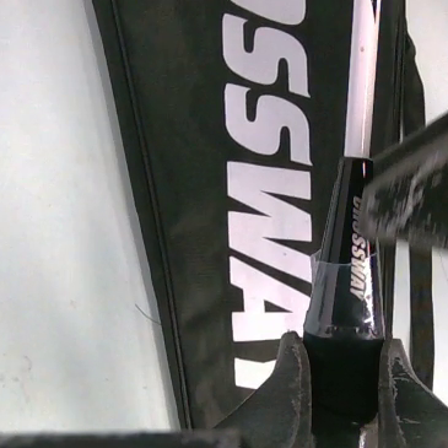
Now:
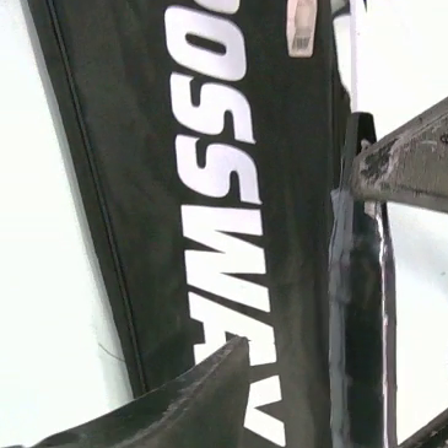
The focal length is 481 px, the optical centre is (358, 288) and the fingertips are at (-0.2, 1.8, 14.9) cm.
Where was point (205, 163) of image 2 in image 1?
[255, 116]
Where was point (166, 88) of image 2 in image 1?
[217, 32]
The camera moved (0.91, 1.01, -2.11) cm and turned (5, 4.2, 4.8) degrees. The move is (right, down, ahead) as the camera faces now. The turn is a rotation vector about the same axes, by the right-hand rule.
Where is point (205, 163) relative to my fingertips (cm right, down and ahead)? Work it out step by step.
Match in image 1: (255, 116)
Lens distortion: small
Corrected for the turn = (255, 116) rotated by (-5, -4.2, -4.8) degrees = (208, 170)
Shift in y = 170 - 163 = 7 px, too small to triangulate
Depth by eye ≈ 30.6 cm
Right of the camera = (x - centre x) * depth / focal length = (205 - 358) * 30.6 / 481 = -9.7 cm
Down from the camera = (y - centre y) * depth / focal length = (163 - 288) * 30.6 / 481 = -8.0 cm
From the fingertips = (right, down, depth) - fingertips = (-9.7, -8.0, 30.6) - (-0.2, 1.8, 14.9) = (-9.5, -9.8, 15.7) cm
Between the fingers? no
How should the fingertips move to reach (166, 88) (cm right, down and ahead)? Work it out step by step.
Match in image 1: (217, 32)
Lens distortion: small
Corrected for the turn = (217, 32) rotated by (-5, -4.2, -4.8) degrees = (165, 92)
Shift in y = 92 - 88 = 4 px, too small to triangulate
Depth by eye ≈ 30.4 cm
Right of the camera = (x - centre x) * depth / focal length = (166 - 358) * 30.4 / 481 = -12.1 cm
Down from the camera = (y - centre y) * depth / focal length = (88 - 288) * 30.4 / 481 = -12.6 cm
From the fingertips = (right, down, depth) - fingertips = (-12.1, -12.6, 30.4) - (-0.2, 1.8, 14.9) = (-11.9, -14.4, 15.5) cm
Between the fingers? no
